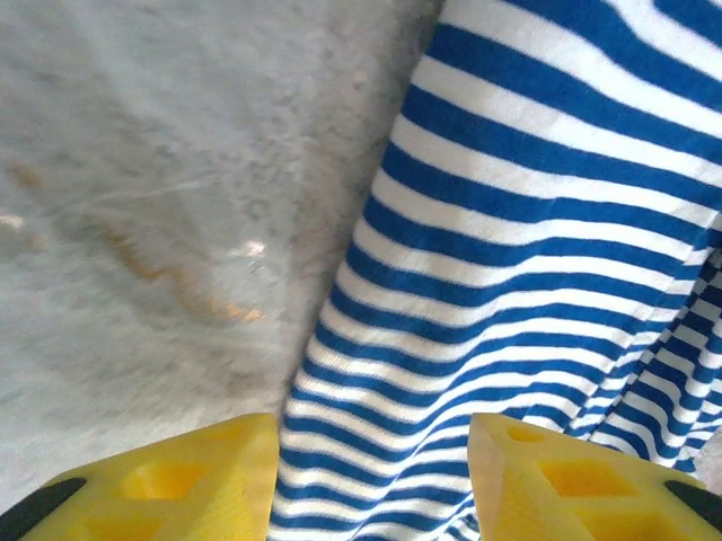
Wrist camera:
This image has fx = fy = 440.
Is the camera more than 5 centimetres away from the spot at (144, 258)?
Yep.

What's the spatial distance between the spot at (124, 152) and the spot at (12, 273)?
2.7 centimetres.

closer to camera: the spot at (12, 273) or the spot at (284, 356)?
The spot at (12, 273).

